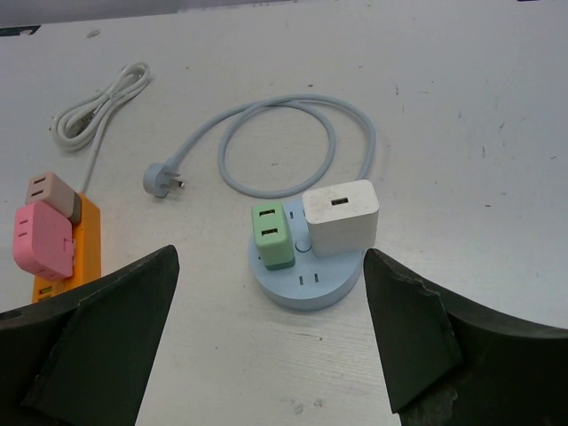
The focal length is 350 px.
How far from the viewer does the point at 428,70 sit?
1.454 ft

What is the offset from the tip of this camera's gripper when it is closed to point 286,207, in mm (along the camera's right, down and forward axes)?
(8, -27, 180)

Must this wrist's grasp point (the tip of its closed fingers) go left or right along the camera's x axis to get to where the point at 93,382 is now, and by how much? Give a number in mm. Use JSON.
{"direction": "left", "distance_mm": 41}

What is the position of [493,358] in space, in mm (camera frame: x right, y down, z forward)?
(36, 24, 59)

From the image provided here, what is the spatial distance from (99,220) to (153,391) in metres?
0.21

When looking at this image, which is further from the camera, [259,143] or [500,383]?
[259,143]

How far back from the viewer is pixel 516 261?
11.57 inches

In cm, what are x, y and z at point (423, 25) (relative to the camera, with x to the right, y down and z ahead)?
(20.1, -27.9, 49.7)

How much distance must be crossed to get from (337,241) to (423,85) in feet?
0.90

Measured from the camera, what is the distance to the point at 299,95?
0.45 metres

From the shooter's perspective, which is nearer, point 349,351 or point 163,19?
point 349,351

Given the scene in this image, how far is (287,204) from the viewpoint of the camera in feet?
1.09

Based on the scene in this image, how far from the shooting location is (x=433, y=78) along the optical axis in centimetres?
43.4

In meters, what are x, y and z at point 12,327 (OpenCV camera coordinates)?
(-0.050, 0.020, 0.064)

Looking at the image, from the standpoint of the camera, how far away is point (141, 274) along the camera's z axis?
0.11 metres

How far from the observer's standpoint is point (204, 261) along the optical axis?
346 mm

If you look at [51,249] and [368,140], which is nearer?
[51,249]

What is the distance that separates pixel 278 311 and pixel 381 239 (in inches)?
4.59

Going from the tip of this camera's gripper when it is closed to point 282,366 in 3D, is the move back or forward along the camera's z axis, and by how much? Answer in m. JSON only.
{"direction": "forward", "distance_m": 0.130}

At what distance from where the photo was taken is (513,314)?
27.2cm

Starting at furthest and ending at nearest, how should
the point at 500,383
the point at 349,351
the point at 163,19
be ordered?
the point at 163,19 → the point at 349,351 → the point at 500,383

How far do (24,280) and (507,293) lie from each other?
0.47 m

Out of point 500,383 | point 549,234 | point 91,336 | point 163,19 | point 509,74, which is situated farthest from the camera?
point 163,19

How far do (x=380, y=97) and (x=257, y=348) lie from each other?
12.88 inches

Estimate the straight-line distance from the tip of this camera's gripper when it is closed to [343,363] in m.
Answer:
0.17

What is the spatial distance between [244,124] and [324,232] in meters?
0.24

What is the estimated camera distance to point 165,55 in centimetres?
56.6
